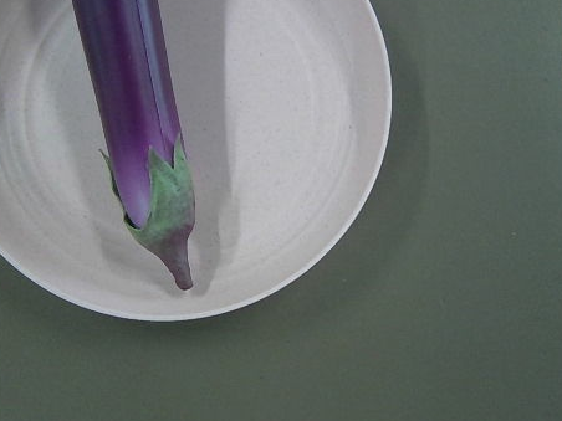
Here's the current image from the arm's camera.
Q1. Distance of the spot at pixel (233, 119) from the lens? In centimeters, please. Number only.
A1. 31.7

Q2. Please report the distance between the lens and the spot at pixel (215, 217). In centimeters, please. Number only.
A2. 31.3

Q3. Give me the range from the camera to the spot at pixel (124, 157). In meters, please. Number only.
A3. 0.275

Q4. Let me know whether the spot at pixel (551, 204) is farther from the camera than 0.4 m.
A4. No

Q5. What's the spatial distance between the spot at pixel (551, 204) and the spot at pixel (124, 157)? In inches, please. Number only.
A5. 9.0

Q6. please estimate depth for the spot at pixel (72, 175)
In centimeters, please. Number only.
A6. 31.4

